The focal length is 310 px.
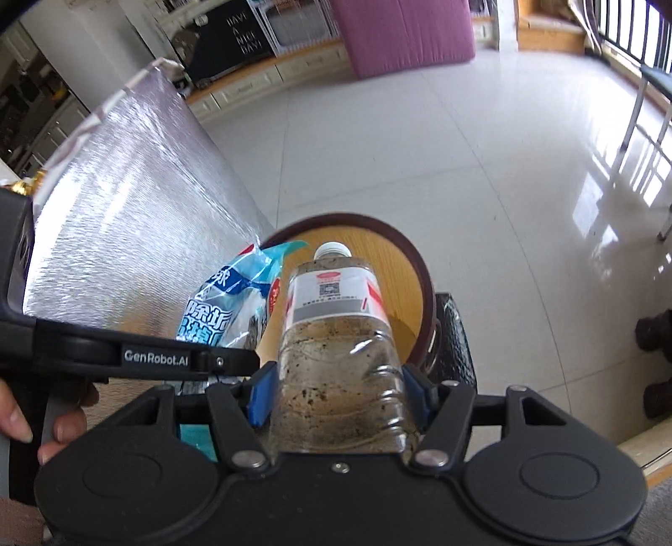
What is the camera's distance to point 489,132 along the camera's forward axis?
1.072 m

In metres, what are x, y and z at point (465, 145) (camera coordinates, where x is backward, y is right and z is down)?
(-1.069, 0.481, -0.569)

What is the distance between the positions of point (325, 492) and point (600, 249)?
1.088 m

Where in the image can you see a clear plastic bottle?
[336,336]

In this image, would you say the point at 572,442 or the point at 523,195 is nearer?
the point at 572,442

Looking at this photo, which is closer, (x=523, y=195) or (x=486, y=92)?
(x=523, y=195)

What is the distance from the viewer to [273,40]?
1.392 m

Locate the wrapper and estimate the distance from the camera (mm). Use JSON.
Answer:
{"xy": [233, 303], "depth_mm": 273}

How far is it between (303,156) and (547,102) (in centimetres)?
123.6

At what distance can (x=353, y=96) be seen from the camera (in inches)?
56.48

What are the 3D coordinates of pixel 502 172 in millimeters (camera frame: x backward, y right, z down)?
(-966, 574, -425)

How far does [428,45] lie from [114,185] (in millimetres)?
1741

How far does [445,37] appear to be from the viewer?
1.226 metres

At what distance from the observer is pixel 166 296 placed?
0.377 m

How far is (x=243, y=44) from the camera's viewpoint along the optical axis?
1.439 metres

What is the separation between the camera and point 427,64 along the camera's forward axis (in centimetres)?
139.3

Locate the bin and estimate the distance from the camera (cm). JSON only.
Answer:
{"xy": [399, 269], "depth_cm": 31.8}

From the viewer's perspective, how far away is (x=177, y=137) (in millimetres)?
431

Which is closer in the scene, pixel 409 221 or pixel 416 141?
pixel 409 221

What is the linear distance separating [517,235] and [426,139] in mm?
561
